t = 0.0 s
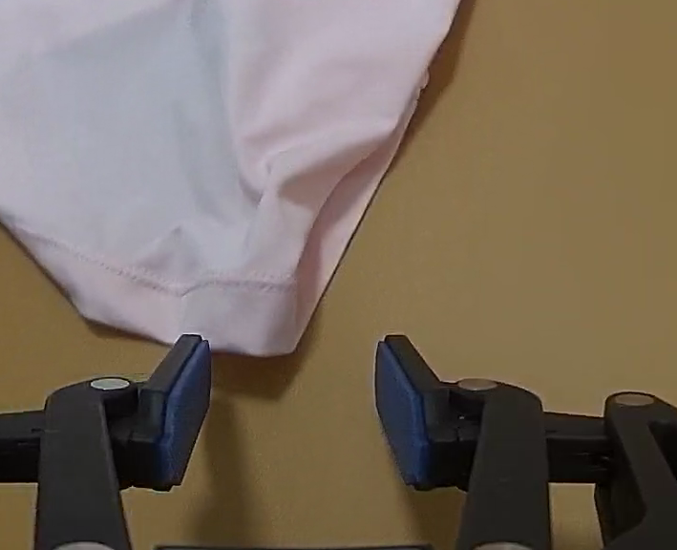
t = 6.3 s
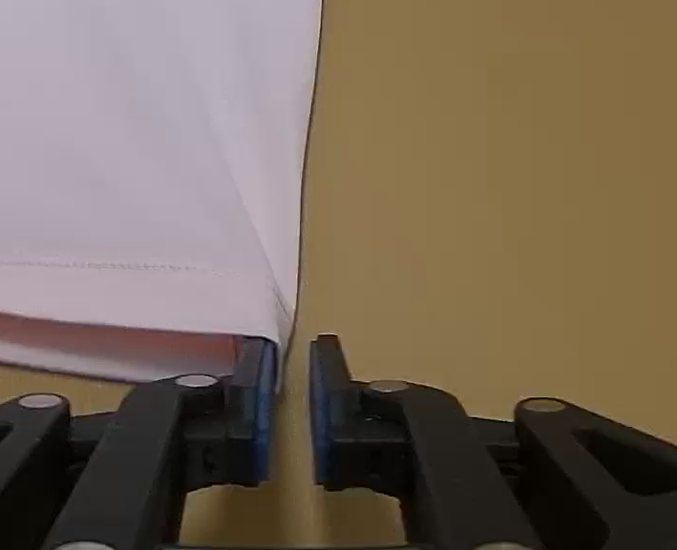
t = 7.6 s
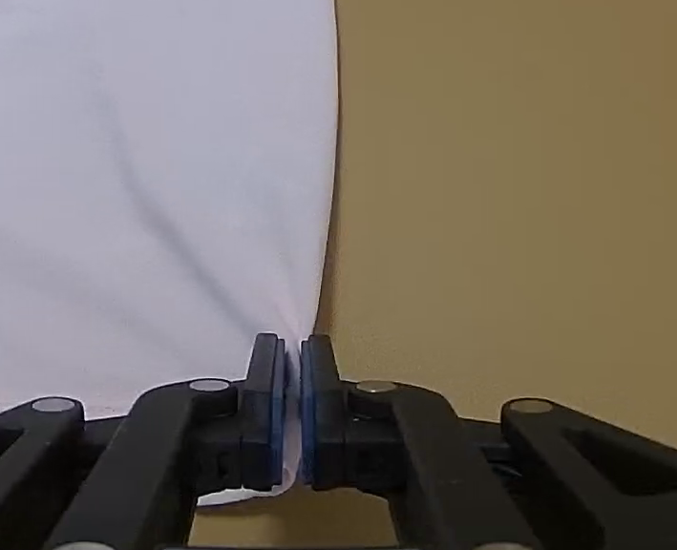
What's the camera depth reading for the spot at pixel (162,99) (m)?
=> 0.226
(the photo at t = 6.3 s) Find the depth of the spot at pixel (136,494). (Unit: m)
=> 0.069
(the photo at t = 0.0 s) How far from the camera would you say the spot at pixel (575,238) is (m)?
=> 0.176
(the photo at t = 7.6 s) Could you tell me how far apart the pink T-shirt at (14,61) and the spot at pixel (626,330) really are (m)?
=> 0.229
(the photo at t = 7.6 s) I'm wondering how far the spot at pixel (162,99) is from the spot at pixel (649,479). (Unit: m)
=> 0.196
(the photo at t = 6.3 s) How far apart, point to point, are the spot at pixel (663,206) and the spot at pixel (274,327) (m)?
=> 0.130
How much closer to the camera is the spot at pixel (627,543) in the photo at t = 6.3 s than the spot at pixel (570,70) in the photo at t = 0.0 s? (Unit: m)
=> 0.141
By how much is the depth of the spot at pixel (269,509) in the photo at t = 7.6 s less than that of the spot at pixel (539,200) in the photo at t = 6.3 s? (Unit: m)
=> 0.033
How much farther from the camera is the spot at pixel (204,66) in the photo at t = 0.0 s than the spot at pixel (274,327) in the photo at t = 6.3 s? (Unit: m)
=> 0.063
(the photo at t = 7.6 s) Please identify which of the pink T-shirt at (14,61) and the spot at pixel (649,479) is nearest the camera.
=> spot at pixel (649,479)
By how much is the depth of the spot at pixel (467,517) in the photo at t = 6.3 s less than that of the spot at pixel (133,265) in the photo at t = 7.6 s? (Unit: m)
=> 0.135
